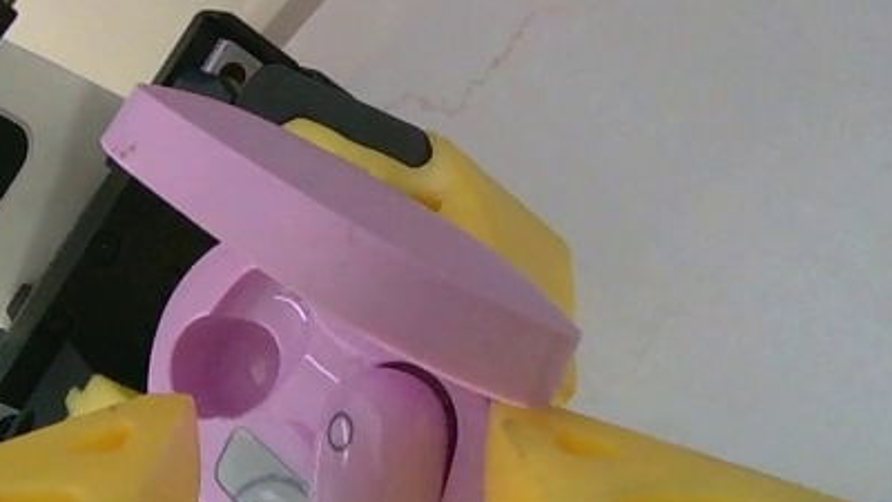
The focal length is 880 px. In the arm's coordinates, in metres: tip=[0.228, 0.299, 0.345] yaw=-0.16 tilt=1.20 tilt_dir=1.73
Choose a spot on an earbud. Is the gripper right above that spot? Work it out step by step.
Earbud: at (382, 451)
Where the gripper would land: (381, 449)
Offset right in the picture ≈ 0.000 m
Offset up in the picture ≈ -0.001 m
Picture right, in the arm's axes = (cos(yaw), sin(yaw)) = (cos(-0.16), sin(-0.16)) = (0.987, -0.159)
Picture up, in the arm's axes = (-sin(yaw), cos(yaw)) = (0.159, 0.987)
Move = offset right × picture right + offset up × picture up = 0.000 × (0.987, -0.159) + (-0.001) × (0.159, 0.987) = (0.000, -0.001) m
Target = tip + move = (0.228, 0.299) + (0.000, -0.001) = (0.228, 0.298) m
Distance to move = √(0.000² + (-0.001)²) = 0.001 m
Lined up (within 0.02 m)? 0.001 < 0.02, so yes
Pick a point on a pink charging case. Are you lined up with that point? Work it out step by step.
Pink charging case: at (306, 277)
Where the gripper would land: (381, 449)
Offset right in the picture ≈ 0.014 m, ignoring height (the point only appears left of the landing spot because of the viewpoint)
Offset up in the picture ≈ 0.005 m
Picture right, in the arm's axes = (cos(yaw), sin(yaw)) = (cos(-0.16), sin(-0.16)) = (0.987, -0.159)
Picture up, in the arm's axes = (-sin(yaw), cos(yaw)) = (0.159, 0.987)
Move = offset right × picture right + offset up × picture up = 0.014 × (0.987, -0.159) + 0.005 × (0.159, 0.987) = (0.015, 0.003) m
Target = tip + move = (0.228, 0.299) + (0.015, 0.003) = (0.243, 0.302) m
Distance to move = √(0.015² + 0.003²) = 0.015 m
Lined up (within 0.02 m)? 0.015 < 0.02, so yes
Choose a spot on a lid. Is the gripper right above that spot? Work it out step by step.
Lid: at (337, 235)
Where the gripper would land: (381, 449)
Offset right in the picture ≈ 0.018 m, ignoring height (the point only appears left of the landing spot because of the viewpoint)
Offset up in the picture ≈ 0.008 m
Picture right, in the arm's axes = (cos(yaw), sin(yaw)) = (cos(-0.16), sin(-0.16)) = (0.987, -0.159)
Picture up, in the arm's axes = (-sin(yaw), cos(yaw)) = (0.159, 0.987)
Move = offset right × picture right + offset up × picture up = 0.018 × (0.987, -0.159) + 0.008 × (0.159, 0.987) = (0.019, 0.005) m
Target = tip + move = (0.228, 0.299) + (0.019, 0.005) = (0.247, 0.304) m
Distance to move = √(0.019² + 0.005²) = 0.01965 m
Lined up (within 0.02 m)? 0.01965 < 0.02, so yes
